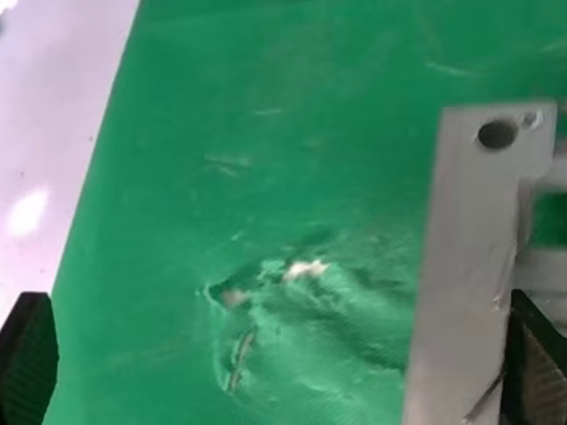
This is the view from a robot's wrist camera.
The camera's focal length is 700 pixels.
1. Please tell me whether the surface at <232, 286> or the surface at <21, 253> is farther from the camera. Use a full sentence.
Checking the surface at <232, 286> against the surface at <21, 253>, the farther from the camera turns out to be the surface at <21, 253>.
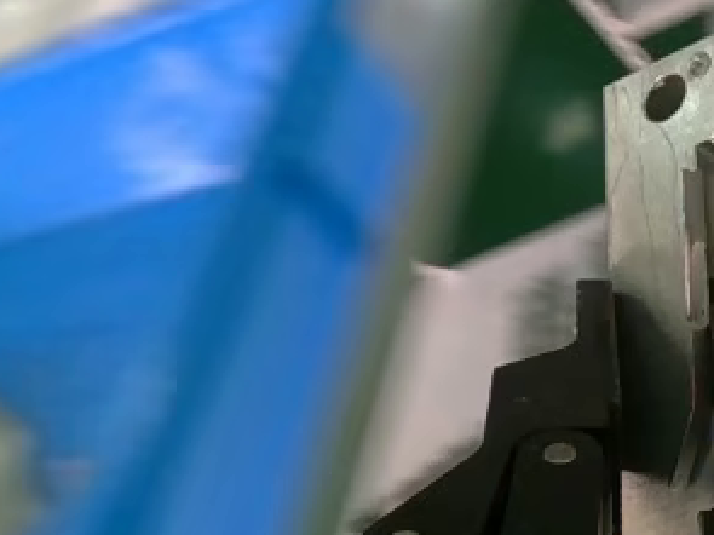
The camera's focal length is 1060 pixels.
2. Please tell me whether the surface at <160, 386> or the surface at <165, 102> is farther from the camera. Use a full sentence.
Checking the surface at <160, 386> against the surface at <165, 102>, the farther from the camera turns out to be the surface at <165, 102>.
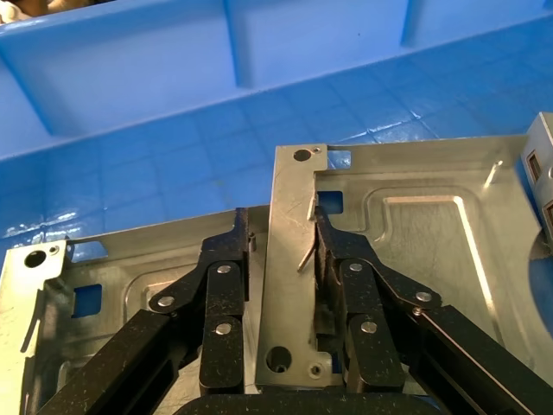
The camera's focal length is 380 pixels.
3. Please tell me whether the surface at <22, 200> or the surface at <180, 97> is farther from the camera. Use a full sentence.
Checking the surface at <22, 200> against the surface at <180, 97>, the farther from the camera turns out to be the surface at <180, 97>.
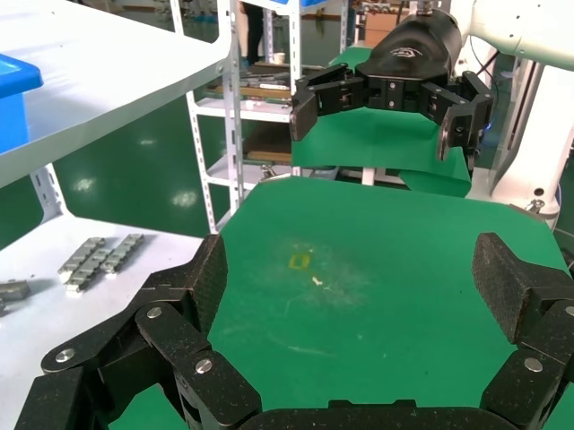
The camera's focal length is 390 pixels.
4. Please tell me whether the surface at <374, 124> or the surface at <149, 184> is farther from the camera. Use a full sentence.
Checking the surface at <374, 124> against the surface at <149, 184>, the farther from the camera turns out to be the surface at <149, 184>.
